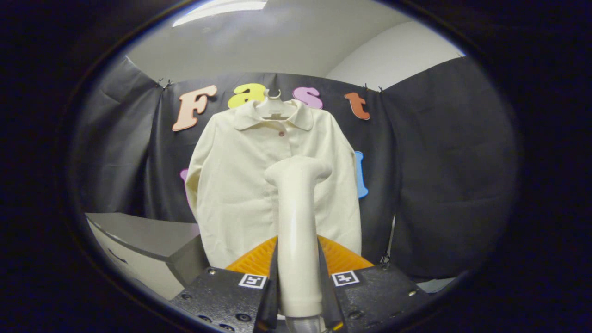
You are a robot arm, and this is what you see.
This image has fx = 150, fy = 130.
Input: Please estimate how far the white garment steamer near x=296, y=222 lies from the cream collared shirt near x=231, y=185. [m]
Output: 0.24 m
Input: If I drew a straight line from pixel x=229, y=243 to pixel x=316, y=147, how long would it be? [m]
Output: 0.35 m
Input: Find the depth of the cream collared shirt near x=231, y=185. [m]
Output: 0.31 m
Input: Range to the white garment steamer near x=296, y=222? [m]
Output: 0.12 m
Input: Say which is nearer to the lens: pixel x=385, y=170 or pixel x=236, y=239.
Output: pixel x=236, y=239
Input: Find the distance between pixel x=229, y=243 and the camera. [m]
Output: 0.27 m
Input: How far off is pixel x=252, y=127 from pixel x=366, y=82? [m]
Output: 1.69 m
